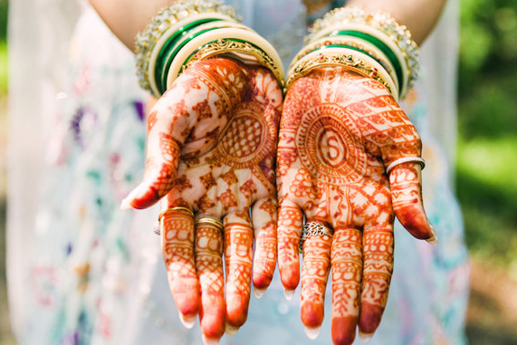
How long is the gold bangle with carved pattern at pixel (339, 62) at its longest point? Use millimetres. Answer: About 59 millimeters.
Length of the ivory bangle at pixel (223, 35)? Use millimetres. Answer: About 61 millimeters.
